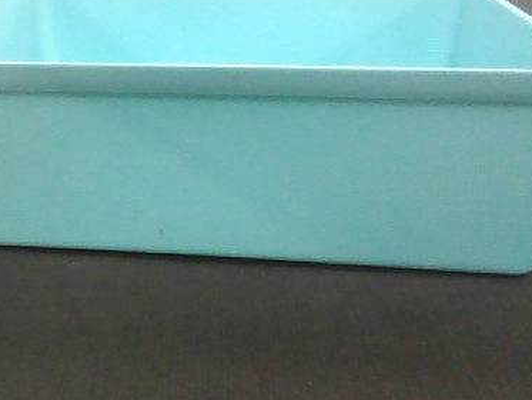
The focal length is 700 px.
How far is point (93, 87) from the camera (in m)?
0.310
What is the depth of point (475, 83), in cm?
28.6
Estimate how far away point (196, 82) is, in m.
0.303
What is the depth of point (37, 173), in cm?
33.7
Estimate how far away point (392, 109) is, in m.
0.298
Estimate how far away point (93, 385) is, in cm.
26.8
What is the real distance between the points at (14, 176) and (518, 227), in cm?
23.3
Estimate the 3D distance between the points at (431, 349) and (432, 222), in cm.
6.2
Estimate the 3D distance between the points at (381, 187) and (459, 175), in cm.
3.3
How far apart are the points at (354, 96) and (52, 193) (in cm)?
14.9
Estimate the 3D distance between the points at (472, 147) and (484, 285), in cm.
6.7
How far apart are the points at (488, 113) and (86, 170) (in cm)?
17.9
